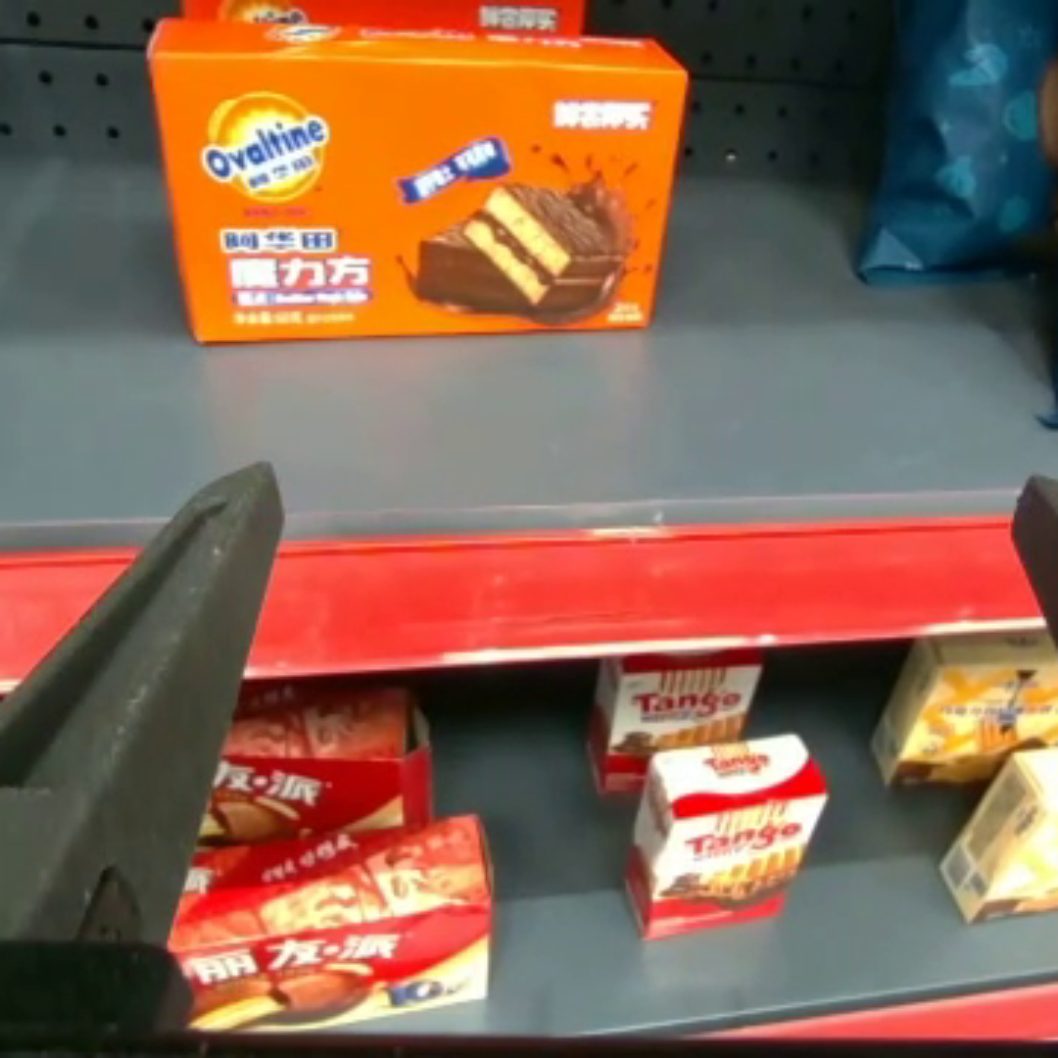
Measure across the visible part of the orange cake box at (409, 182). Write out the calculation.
Actual span ≈ 17.2 cm
Edges: (168, 182), (671, 182)
Apparent span = 671 − 168 = 503 px
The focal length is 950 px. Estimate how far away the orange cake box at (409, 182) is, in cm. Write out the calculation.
Depth = focal length × actual span / apparent span = 950 × 17.2 / 503 = 32.5 cm
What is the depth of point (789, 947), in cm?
60.3
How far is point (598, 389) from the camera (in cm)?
34.8
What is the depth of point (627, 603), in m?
0.310
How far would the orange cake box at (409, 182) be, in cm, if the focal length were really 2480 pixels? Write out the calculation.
Depth = focal length × actual span / apparent span = 2480 × 17.2 / 503 = 84.8 cm
